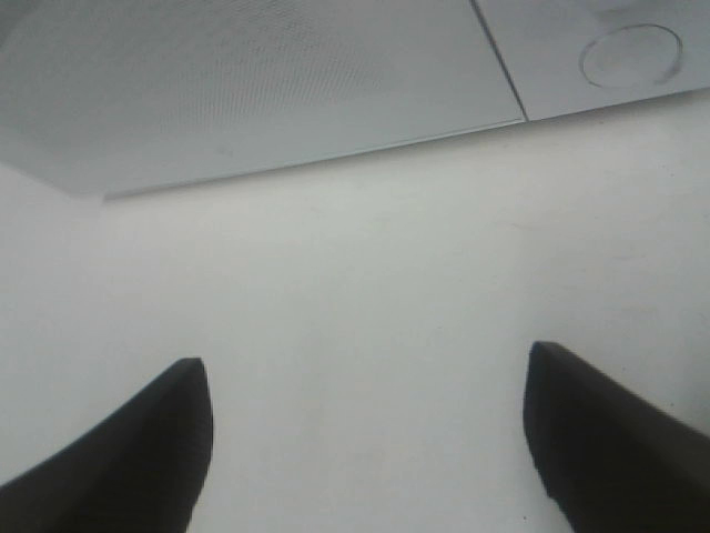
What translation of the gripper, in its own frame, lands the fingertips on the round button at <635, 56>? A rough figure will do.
4 in right, then 3 in up, then 5 in forward

